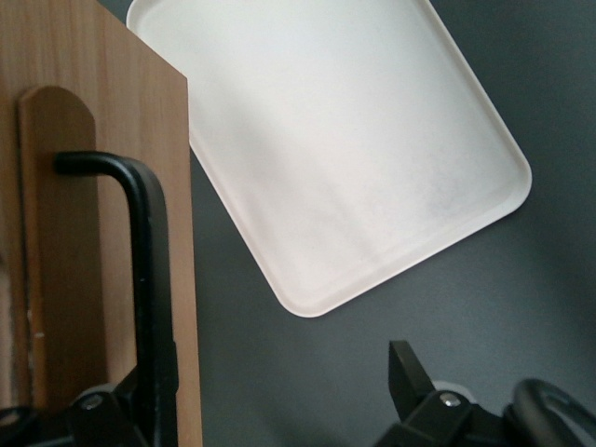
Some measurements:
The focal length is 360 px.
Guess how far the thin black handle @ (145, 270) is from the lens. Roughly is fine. The thin black handle @ (145, 270) is at a depth of 11 cm.
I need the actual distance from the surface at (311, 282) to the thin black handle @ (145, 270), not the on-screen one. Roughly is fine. distance from the surface at (311, 282) to the thin black handle @ (145, 270) is roughly 27 cm
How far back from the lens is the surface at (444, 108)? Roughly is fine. From the viewpoint of this photo, the surface at (444, 108) is 34 cm away.
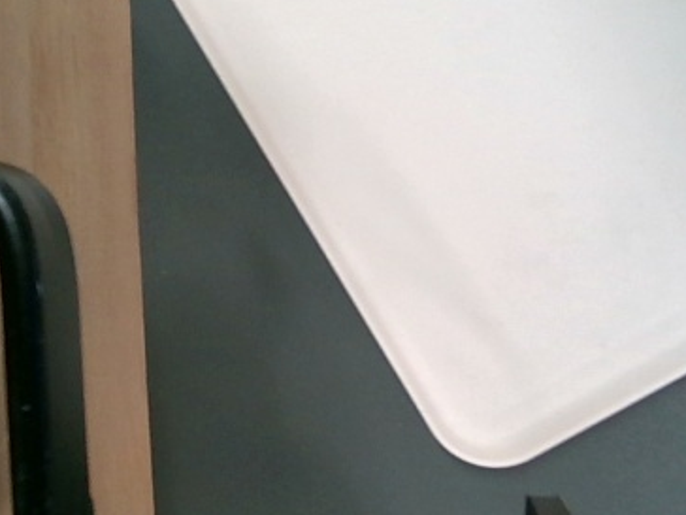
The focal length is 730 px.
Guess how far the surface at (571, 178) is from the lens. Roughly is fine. The surface at (571, 178) is at a depth of 35 cm.
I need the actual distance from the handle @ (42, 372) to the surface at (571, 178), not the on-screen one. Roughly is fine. distance from the handle @ (42, 372) to the surface at (571, 178) is roughly 29 cm
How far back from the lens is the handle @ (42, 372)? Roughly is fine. From the viewpoint of this photo, the handle @ (42, 372) is 12 cm away.
